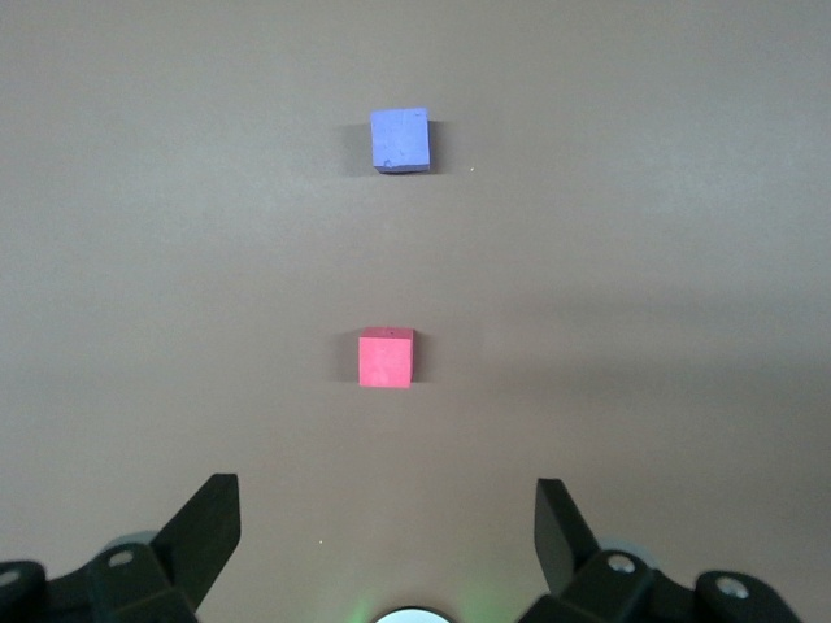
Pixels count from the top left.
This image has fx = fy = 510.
Estimate the straight-line distance from the gripper tips to the pinkish-red matte cube near [384, 347].
16.4 inches
